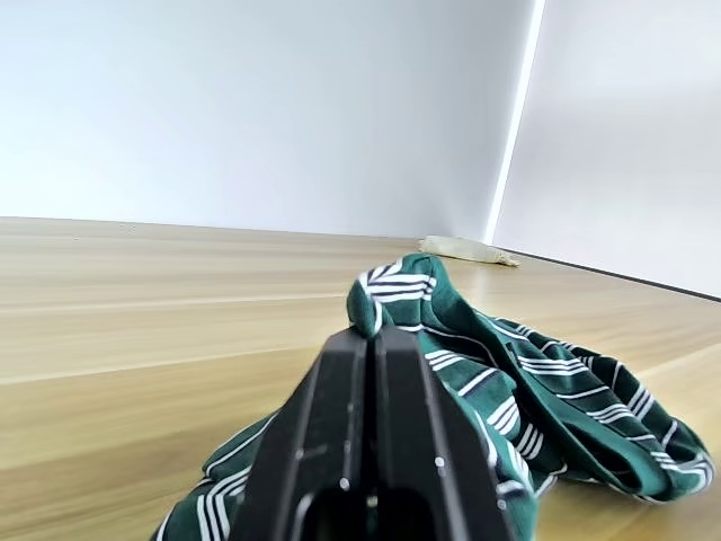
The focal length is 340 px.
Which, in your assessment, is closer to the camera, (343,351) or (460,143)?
(343,351)

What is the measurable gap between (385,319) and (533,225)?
38.59 inches

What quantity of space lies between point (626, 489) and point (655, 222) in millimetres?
854

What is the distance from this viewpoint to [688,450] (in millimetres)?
159

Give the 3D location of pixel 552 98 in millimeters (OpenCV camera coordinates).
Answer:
(481, -501, 879)

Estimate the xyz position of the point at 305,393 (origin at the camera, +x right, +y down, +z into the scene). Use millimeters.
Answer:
(-12, 20, 66)

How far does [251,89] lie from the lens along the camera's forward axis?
24.68 inches

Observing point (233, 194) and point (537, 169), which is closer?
point (233, 194)

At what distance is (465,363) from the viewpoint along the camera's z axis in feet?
0.419

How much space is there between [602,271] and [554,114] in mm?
419

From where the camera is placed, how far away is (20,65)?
0.473m

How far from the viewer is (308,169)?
28.81 inches

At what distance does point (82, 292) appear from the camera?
29.9cm

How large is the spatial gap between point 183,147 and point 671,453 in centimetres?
72.7

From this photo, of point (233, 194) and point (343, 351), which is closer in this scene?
point (343, 351)

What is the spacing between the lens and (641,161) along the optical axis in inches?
30.36

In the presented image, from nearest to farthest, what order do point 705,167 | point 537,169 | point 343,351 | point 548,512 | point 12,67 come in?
point 343,351 < point 548,512 < point 12,67 < point 705,167 < point 537,169

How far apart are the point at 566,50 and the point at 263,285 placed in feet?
3.211

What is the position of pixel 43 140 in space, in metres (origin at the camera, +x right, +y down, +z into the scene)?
(-0.493, -0.234, 0.515)

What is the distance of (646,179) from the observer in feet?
2.514

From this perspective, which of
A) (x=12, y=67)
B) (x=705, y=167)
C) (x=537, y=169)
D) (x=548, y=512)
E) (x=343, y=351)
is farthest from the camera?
(x=537, y=169)

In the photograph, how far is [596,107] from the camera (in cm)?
82.0
